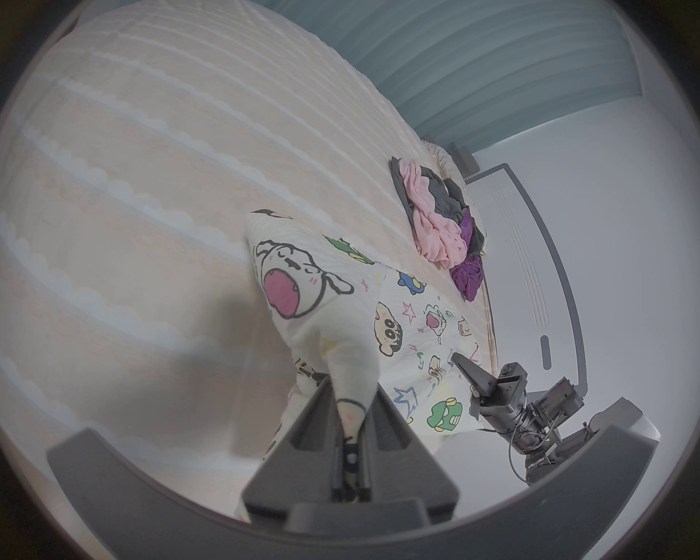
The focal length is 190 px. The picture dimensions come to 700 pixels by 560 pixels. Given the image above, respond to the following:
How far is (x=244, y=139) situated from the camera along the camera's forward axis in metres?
0.158

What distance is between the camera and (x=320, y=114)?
0.272 metres

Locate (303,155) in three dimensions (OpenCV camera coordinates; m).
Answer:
(-0.059, -0.161, 0.214)

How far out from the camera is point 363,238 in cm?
25.5

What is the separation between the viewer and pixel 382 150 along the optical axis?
0.412m

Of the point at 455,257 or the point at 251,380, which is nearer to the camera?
the point at 251,380

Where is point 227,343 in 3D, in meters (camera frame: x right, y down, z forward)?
(-0.084, 0.044, 0.113)

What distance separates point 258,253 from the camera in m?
0.113

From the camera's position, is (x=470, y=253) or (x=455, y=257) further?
(x=470, y=253)

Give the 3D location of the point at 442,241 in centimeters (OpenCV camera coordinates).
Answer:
(20.0, -8.3, 37.8)

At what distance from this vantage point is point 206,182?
0.408ft

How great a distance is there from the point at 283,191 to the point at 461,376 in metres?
0.300

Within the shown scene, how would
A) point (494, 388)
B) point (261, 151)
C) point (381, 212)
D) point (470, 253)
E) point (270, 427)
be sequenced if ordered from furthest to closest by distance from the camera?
point (470, 253) > point (381, 212) > point (494, 388) > point (261, 151) > point (270, 427)

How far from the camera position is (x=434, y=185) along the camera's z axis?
1.432 ft

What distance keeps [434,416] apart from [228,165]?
1.074 ft

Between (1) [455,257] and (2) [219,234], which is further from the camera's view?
(1) [455,257]

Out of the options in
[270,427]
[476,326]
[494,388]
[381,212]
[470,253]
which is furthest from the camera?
[476,326]

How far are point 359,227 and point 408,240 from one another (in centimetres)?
14.6

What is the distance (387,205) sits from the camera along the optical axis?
334mm

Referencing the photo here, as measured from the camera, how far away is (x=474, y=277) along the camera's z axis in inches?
20.85

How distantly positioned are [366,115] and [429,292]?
0.536m

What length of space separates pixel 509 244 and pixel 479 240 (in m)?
0.571

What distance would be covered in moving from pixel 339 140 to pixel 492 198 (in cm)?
125.2
